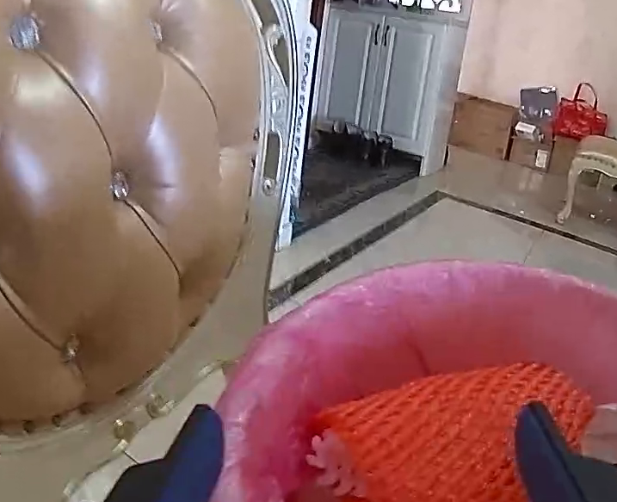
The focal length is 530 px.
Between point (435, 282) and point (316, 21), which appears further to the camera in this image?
point (316, 21)

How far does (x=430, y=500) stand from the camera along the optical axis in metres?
0.18

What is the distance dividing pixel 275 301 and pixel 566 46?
10.589ft

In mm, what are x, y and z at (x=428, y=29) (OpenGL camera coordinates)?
(675, 1307, -2867)

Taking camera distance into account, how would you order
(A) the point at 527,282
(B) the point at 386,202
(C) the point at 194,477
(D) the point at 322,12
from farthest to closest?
(D) the point at 322,12 → (B) the point at 386,202 → (A) the point at 527,282 → (C) the point at 194,477

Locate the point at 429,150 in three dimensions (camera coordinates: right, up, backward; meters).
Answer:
(0.742, 0.630, -3.191)

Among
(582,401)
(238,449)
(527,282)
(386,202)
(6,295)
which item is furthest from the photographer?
(386,202)

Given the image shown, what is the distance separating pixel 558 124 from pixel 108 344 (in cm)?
386.4

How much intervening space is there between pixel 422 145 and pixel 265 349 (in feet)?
10.28

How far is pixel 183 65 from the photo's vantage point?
421mm

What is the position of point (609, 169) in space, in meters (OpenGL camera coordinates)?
(1.573, 0.454, -2.455)

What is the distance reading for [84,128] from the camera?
0.34 metres

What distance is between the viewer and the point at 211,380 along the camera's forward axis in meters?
0.58

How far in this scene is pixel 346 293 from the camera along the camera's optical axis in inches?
8.41

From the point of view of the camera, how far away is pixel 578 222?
110.39 inches

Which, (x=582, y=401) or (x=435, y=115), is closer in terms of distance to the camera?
(x=582, y=401)

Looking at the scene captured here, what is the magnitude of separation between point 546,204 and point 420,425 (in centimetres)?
320.2

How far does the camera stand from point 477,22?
3895mm

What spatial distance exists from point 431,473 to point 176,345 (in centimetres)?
36.9

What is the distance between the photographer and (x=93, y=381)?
40.4cm

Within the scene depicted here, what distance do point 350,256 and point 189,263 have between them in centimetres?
167.0

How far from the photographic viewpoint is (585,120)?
342.0cm

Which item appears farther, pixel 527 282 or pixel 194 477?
pixel 527 282
